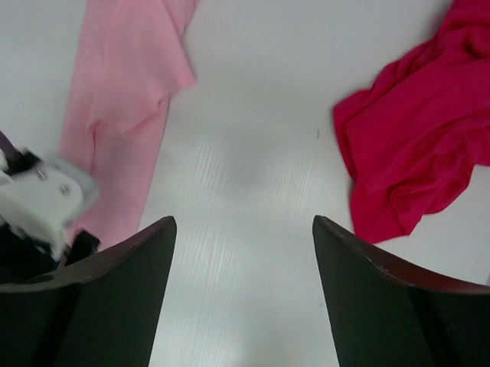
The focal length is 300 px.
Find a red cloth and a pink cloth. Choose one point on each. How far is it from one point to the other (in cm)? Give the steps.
Red cloth: at (412, 133), depth ~ 35.1 cm
Pink cloth: at (132, 64), depth ~ 37.5 cm
Gap in the image plane ~ 35.3 cm
Depth gap = 37.5 - 35.1 = 2.4 cm
Total distance = sqrt(gap in the image plane**2 + depth gap**2) = sqrt(35.3**2 + 2.4**2) = 35.4 cm
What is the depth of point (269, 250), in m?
0.415
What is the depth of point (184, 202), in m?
0.404
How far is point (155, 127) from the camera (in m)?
0.386
